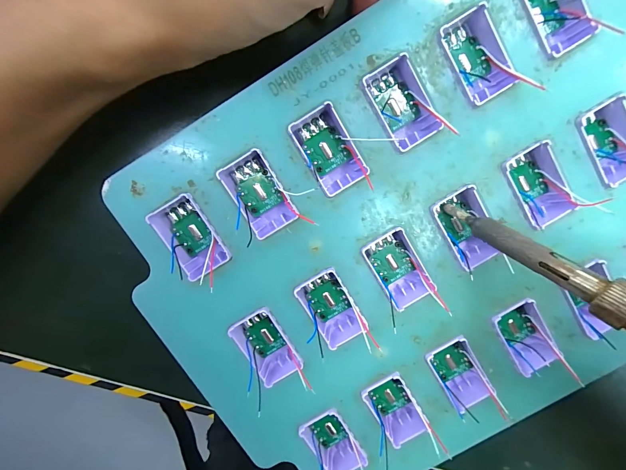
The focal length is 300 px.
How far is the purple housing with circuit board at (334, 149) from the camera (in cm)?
11.9
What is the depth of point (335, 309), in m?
0.122
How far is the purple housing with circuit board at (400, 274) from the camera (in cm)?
12.6
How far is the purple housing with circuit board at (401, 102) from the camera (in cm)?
11.6
